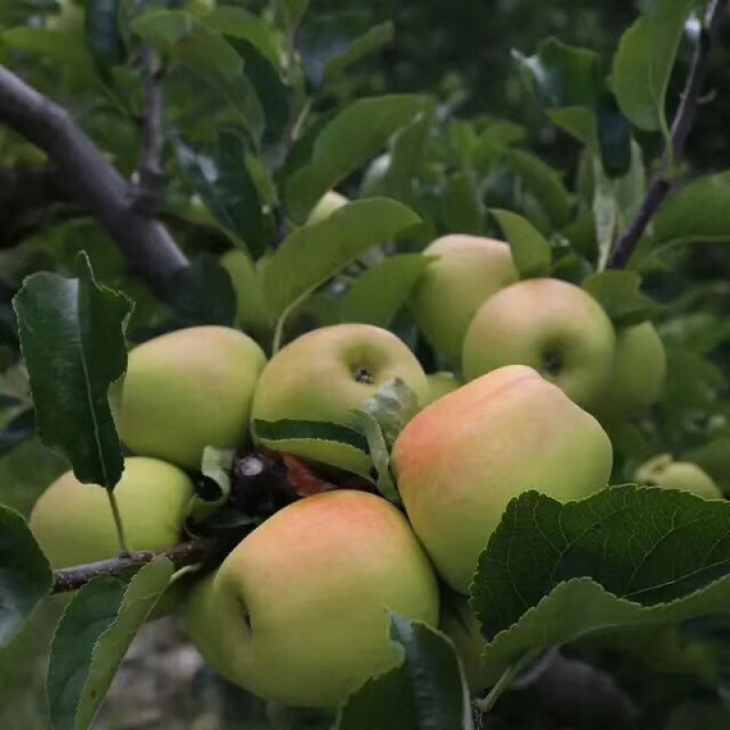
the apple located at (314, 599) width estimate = 72mm
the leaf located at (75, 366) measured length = 73mm
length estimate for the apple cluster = 208mm
